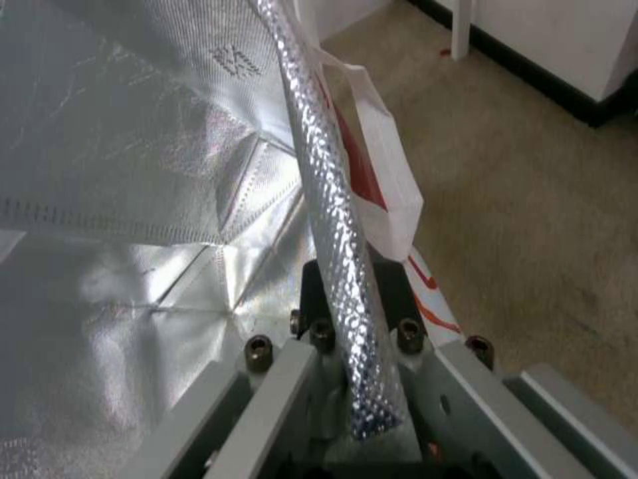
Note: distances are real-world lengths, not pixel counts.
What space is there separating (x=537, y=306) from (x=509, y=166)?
0.302 m

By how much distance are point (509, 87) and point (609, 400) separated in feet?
2.229

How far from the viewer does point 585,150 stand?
0.773 metres

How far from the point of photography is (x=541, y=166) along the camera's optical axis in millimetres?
781

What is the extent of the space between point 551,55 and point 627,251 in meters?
0.432

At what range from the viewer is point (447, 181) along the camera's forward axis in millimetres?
825

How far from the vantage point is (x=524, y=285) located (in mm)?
651

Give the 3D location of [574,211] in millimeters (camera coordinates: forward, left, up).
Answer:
(705, -571, 53)

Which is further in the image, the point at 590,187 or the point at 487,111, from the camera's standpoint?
the point at 487,111

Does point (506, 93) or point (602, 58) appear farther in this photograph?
point (506, 93)

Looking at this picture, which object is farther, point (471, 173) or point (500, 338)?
point (471, 173)

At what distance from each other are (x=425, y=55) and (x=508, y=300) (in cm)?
73.9

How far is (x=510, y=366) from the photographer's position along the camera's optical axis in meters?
0.580

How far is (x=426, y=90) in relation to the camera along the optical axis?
101.9 centimetres

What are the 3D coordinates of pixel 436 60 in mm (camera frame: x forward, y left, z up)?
(1075, -399, 460)

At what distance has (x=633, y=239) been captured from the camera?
648 mm

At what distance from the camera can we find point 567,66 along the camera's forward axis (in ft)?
2.656

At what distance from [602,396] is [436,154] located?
0.532 meters

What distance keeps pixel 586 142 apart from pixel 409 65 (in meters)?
0.545

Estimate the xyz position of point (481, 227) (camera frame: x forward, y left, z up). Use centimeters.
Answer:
(74.0, -37.9, 2.7)

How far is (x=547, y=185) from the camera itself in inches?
29.65
